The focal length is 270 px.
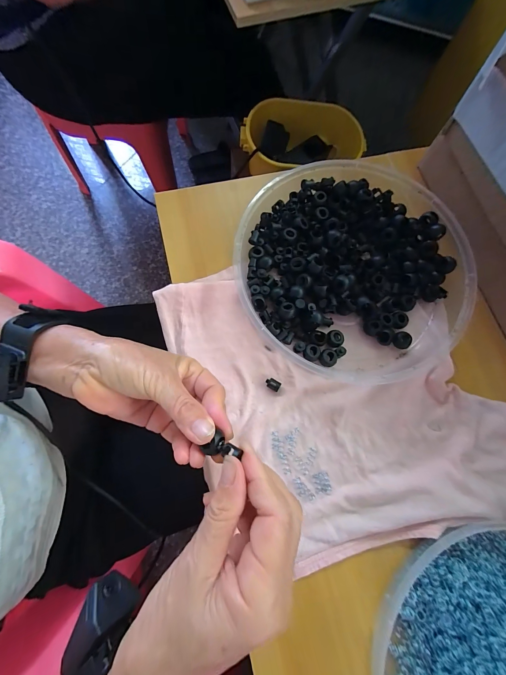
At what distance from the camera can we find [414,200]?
29.5cm

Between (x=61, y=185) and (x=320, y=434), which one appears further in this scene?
(x=61, y=185)

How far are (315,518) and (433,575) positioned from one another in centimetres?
9.9

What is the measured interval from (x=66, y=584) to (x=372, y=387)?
0.456 m

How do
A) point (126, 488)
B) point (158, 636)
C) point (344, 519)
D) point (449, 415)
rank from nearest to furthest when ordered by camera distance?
point (158, 636), point (344, 519), point (449, 415), point (126, 488)

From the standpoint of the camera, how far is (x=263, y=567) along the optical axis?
0.136 metres

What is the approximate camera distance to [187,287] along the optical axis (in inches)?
10.69

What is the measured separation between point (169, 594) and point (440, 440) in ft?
0.845

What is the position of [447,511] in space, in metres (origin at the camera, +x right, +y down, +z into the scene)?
(0.167, 0.149, 0.230)

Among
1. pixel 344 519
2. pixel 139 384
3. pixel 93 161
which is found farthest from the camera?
pixel 93 161

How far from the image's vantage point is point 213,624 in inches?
5.04

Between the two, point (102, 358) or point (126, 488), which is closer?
point (102, 358)

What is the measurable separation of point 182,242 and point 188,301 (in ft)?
0.451

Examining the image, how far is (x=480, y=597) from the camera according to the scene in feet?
0.690

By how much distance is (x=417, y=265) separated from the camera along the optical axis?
0.287m

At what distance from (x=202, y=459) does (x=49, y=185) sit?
111.3 cm

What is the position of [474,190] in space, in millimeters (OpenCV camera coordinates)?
(233, -155, 283)

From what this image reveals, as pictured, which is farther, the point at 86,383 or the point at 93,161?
the point at 93,161

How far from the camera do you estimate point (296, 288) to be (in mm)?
266

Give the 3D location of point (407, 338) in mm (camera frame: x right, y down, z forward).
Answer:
(157, 1, 271)

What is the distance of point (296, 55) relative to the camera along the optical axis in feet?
3.286

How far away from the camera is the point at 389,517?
23.6 cm
